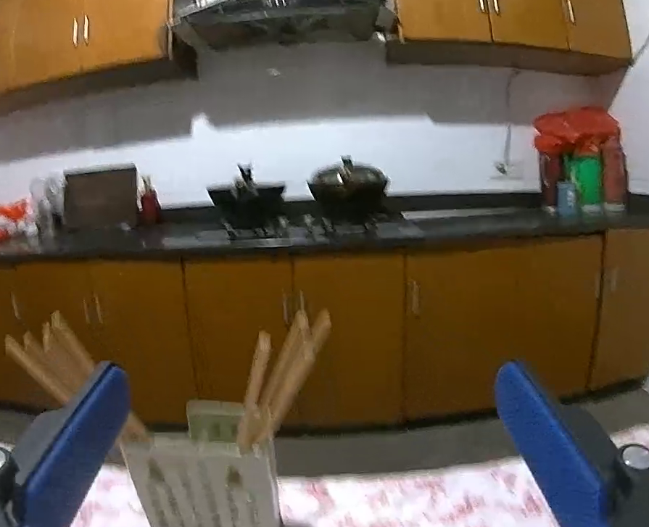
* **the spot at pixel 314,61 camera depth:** 1.89 meters
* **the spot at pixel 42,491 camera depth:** 0.06 meters
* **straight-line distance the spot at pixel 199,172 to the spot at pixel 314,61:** 0.74 meters
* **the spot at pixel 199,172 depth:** 1.97 meters
